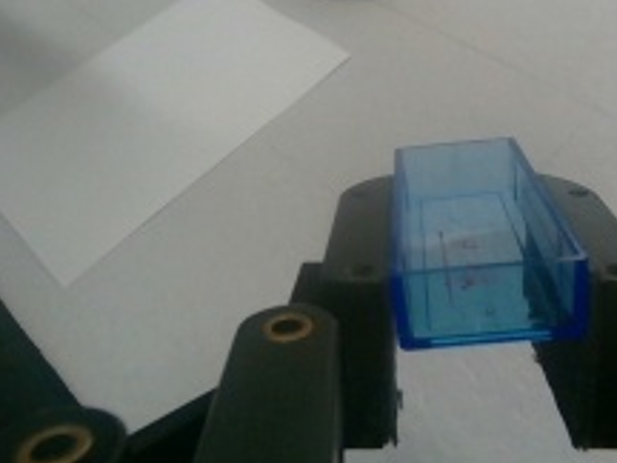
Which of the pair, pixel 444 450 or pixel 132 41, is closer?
pixel 444 450

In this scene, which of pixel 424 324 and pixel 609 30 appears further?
pixel 609 30

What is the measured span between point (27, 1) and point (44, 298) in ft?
0.629

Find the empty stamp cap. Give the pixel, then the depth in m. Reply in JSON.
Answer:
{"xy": [484, 241], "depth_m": 0.082}

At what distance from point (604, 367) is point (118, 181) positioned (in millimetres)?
224

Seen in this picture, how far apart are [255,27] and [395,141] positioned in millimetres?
103

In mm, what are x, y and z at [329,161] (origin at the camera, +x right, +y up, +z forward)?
(9, 27, 242)

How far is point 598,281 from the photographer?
0.230 feet

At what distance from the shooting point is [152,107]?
283 millimetres

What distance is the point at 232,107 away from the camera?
0.271 m

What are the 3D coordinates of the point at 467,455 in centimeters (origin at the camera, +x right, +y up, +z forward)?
(4.5, -6.3, 17.3)

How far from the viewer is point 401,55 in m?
0.265

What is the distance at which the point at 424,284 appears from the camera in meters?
0.078

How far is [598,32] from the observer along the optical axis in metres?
0.244

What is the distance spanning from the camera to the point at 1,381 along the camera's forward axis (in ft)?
0.750

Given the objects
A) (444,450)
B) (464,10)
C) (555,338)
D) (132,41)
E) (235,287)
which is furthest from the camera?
(132,41)

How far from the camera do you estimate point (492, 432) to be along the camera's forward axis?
0.572ft

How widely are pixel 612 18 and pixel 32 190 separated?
0.254 meters
